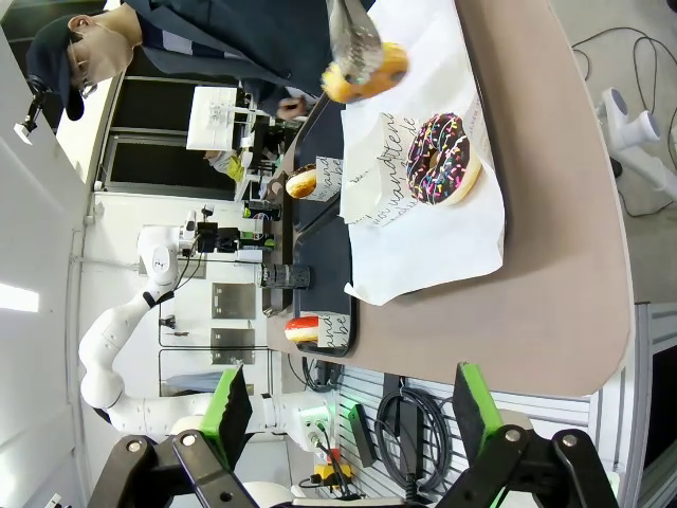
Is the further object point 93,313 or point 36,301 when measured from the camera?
point 93,313

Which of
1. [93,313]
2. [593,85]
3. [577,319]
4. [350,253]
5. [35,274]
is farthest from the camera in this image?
[93,313]

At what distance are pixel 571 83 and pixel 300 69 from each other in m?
0.673

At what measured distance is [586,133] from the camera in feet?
0.720

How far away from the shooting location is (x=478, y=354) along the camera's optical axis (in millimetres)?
330

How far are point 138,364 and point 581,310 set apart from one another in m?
4.092

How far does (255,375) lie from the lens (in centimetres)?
390.2

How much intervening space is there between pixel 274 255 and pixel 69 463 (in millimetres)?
3555

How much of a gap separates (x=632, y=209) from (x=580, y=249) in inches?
38.24

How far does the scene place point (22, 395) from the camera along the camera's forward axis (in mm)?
2222

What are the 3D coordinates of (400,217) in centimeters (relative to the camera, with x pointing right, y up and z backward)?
(7.8, 5.6, -43.7)

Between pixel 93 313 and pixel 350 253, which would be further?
pixel 93 313

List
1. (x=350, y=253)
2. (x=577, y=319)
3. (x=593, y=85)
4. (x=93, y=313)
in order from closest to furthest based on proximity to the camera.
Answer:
(x=577, y=319) < (x=350, y=253) < (x=593, y=85) < (x=93, y=313)

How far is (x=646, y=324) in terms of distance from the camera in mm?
298

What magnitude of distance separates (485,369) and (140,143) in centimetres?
448.5

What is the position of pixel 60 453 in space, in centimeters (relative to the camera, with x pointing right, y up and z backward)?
(-255.1, -175.7, -266.3)

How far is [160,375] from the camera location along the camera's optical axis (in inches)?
142.79

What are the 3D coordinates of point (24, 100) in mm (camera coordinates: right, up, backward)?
(-2317, 1249, -2028)

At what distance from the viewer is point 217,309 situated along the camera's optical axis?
390.8cm

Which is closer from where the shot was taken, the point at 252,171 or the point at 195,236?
the point at 195,236

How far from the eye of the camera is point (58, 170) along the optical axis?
284.1cm

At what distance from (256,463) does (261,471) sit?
0.351 feet

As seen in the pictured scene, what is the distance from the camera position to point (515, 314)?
290 mm
